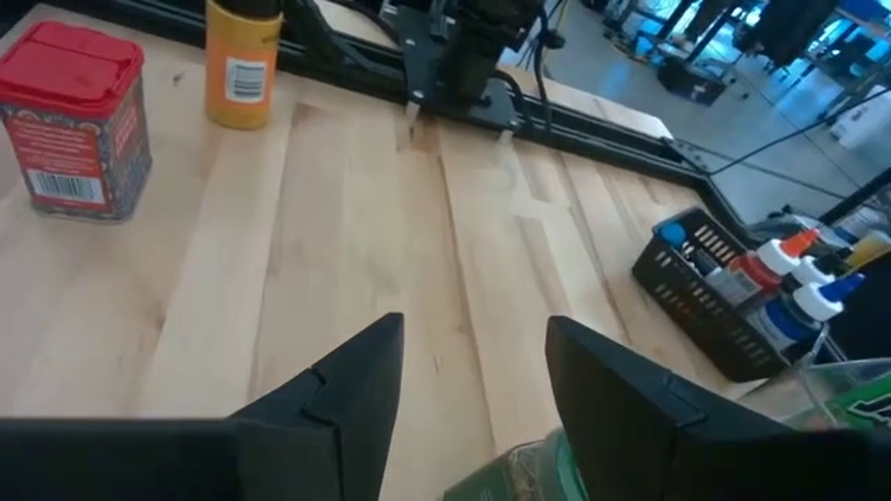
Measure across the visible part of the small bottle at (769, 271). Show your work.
Actual size ~ 3.4 cm
Edge pixels: (758, 249), (778, 287)
Size in the image = sqrt((778 - 758)**2 + (287 - 249)**2) = 43 px
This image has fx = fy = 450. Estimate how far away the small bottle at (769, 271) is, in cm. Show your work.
Distance from the camera = focal length * actual size / size in the image = 450 * 3.4 / 43 = 35.6 cm
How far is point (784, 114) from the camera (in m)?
4.701
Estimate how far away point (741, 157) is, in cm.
337.6
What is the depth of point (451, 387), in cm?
27.6
